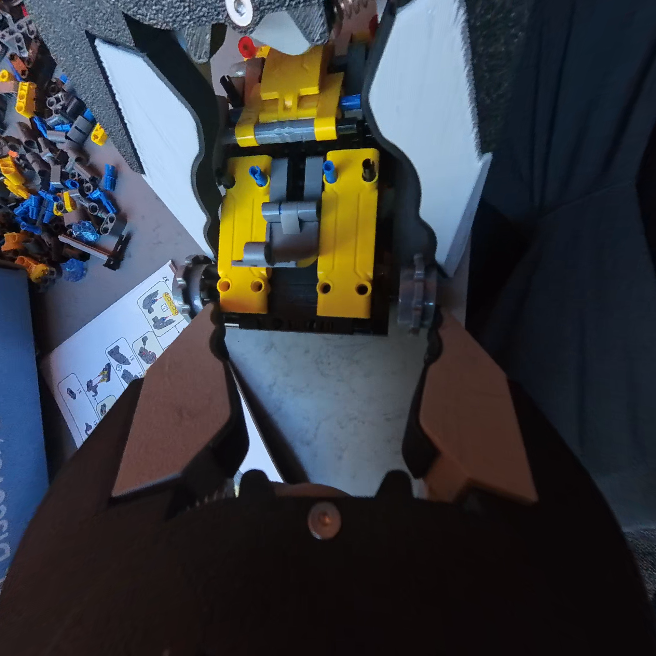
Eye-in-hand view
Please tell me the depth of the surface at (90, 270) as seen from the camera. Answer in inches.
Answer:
7.5 inches
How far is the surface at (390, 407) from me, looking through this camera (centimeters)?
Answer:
15.3 centimeters
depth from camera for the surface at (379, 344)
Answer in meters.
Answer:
0.154 meters
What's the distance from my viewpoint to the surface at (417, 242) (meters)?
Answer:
0.147 meters
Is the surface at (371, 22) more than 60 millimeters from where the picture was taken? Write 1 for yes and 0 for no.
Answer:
1
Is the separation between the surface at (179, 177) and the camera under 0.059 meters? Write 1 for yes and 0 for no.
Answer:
0
